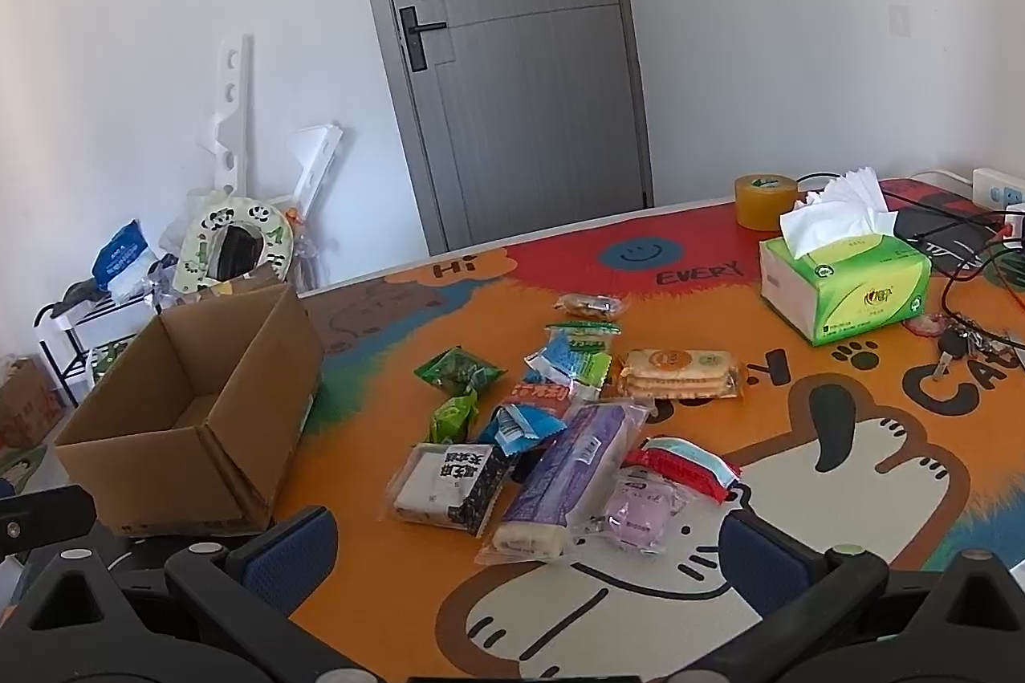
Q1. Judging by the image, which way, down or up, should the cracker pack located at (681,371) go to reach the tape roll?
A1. up

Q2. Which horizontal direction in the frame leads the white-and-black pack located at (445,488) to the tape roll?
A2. right

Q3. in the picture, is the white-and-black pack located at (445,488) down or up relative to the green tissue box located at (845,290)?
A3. down

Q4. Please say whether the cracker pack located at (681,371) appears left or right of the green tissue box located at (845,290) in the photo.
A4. left

